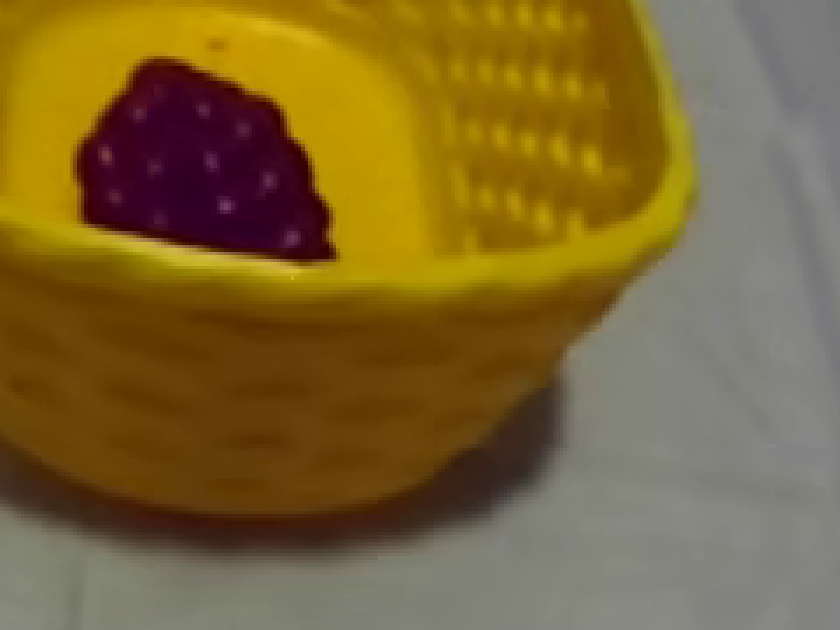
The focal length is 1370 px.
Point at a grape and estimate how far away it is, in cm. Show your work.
Pixel: (208, 155)
Opposite edges: (89, 134), (312, 179)
Size in the image = sqrt((312 - 89)^2 + (179 - 134)^2) = 227 px
Actual size ≈ 5.7 cm
Distance = focal length * actual size / size in the image = 1370 * 5.7 / 227 = 34.4 cm
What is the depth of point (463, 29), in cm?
39.6
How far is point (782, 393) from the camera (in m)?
0.370
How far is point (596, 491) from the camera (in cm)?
34.3
